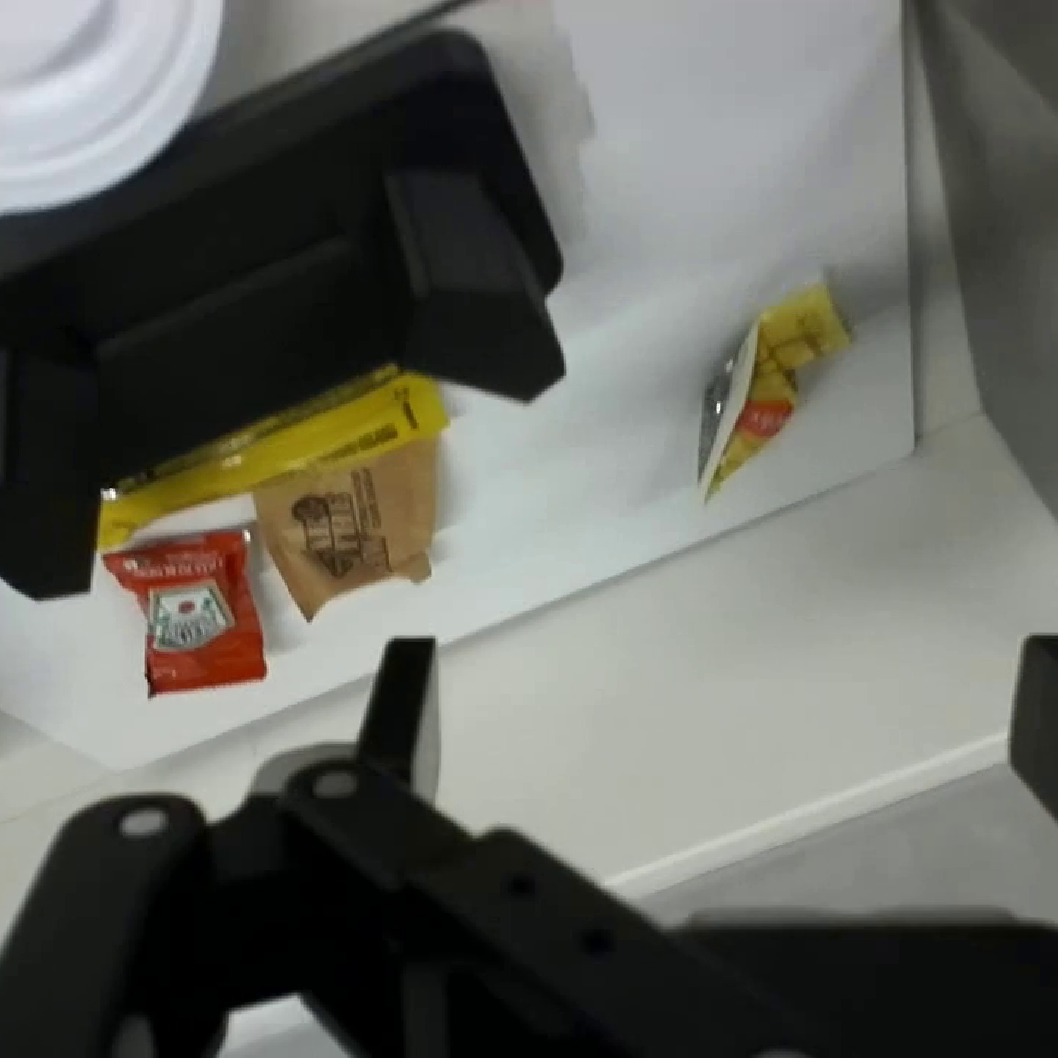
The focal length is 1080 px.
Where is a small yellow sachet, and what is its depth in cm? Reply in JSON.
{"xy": [797, 354], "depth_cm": 27.9}
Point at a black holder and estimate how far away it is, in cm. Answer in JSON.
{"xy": [231, 281], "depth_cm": 21.9}
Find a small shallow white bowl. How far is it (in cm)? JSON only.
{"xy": [8, 169], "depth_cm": 19.6}
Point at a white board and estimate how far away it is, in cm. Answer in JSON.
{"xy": [670, 178], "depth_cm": 24.3}
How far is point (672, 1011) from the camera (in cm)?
7.5
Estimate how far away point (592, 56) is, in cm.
21.7
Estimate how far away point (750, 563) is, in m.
0.353
